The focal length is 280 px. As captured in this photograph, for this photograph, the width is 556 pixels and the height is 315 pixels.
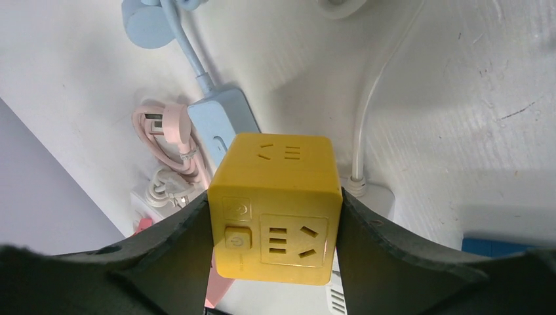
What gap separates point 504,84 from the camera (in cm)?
13.0

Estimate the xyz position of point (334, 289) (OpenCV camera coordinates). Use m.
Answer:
(0.051, 0.119, 0.258)

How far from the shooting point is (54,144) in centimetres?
59.3

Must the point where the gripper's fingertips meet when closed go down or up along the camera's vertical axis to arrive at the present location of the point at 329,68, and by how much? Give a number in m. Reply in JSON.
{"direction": "up", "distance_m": 0.073}

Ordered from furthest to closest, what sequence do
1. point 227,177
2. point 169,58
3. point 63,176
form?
point 63,176
point 169,58
point 227,177

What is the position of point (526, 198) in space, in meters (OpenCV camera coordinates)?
(0.135, 0.021, 0.153)

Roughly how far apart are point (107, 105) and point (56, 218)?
1.582 ft

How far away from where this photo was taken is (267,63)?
0.632 feet

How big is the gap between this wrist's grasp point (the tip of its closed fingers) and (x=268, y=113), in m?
0.087

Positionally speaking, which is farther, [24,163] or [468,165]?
[24,163]

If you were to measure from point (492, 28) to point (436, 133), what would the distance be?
0.186ft

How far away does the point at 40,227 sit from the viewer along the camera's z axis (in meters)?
0.642

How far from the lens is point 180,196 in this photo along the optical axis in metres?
0.318

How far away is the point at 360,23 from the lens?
5.81 inches

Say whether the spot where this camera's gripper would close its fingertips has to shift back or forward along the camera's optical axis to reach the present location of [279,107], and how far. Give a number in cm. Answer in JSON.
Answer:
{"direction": "forward", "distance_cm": 6.0}

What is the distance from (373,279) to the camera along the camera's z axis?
8.6 centimetres

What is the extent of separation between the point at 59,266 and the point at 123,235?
83.4cm

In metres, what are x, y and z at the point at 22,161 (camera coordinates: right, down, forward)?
(-0.569, 0.004, 0.623)

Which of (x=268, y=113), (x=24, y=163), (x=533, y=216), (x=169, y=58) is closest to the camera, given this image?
(x=533, y=216)

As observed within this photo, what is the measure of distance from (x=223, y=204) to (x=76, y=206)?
745 mm

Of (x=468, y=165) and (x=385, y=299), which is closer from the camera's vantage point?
(x=385, y=299)

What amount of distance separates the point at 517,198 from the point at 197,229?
6.72 inches

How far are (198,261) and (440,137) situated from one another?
143 millimetres

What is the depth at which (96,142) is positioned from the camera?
451 millimetres

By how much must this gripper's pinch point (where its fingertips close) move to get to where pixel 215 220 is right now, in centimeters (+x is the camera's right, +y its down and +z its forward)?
(-2.7, 0.9, -2.3)

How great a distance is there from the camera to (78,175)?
637 mm

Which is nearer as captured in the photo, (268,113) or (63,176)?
(268,113)
